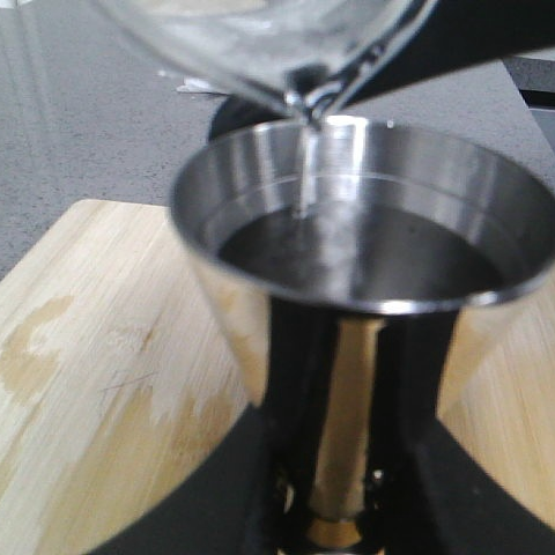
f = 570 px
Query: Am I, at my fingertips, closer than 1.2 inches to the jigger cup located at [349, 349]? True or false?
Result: false
